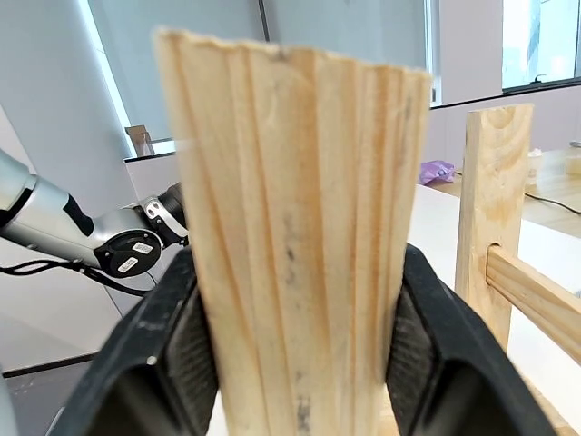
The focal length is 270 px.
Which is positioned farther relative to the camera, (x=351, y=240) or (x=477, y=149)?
(x=477, y=149)

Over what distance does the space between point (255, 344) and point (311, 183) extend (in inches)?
1.56

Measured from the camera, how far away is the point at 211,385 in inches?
2.65

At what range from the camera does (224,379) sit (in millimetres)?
69

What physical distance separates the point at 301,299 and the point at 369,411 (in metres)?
0.040

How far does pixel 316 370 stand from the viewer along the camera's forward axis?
67 millimetres

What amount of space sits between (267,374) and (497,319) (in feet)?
0.604

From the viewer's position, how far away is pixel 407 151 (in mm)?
59

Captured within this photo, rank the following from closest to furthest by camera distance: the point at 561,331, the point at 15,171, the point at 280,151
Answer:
the point at 280,151, the point at 561,331, the point at 15,171

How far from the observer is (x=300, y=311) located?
6.2 centimetres

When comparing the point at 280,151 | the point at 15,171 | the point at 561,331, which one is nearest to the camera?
the point at 280,151

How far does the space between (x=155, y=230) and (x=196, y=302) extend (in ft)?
1.069

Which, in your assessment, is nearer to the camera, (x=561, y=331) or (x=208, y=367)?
(x=208, y=367)

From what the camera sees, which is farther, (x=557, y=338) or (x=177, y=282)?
(x=557, y=338)

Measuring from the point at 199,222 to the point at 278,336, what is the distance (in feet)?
0.104

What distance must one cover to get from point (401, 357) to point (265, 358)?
0.032m

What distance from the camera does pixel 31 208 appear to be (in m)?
0.276

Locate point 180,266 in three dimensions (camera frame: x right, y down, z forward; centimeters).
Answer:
(-2.8, 1.0, 6.6)

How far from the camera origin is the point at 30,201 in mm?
275

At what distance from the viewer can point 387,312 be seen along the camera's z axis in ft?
0.213

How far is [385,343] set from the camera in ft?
0.223

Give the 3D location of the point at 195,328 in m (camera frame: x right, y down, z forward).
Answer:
(-0.022, 0.022, 0.060)

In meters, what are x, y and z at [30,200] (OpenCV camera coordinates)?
(-0.267, -0.026, 0.275)
